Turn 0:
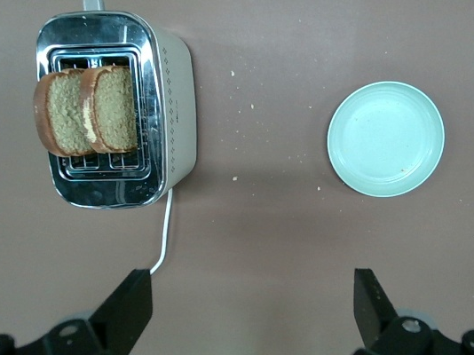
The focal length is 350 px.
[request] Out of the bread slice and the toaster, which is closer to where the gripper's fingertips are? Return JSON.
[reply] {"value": "bread slice"}
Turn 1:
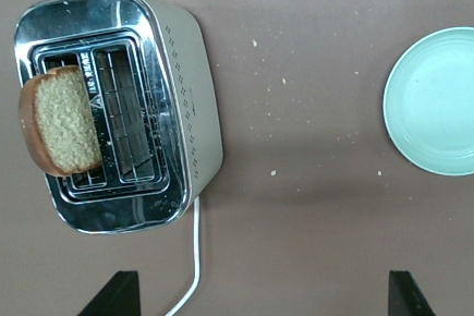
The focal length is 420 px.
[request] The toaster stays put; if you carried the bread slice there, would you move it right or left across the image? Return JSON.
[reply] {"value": "right"}
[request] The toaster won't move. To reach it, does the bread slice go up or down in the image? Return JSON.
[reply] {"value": "up"}
